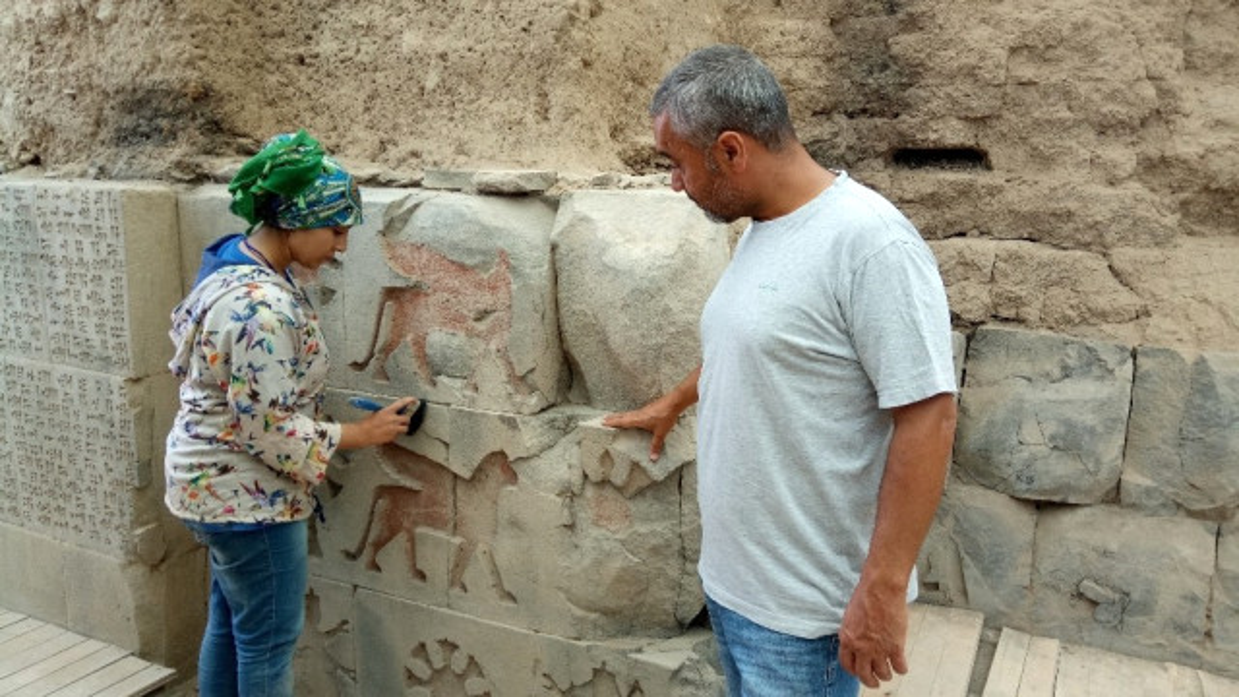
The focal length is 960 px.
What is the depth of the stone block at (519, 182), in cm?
258.0
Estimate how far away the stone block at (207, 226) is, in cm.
311.1
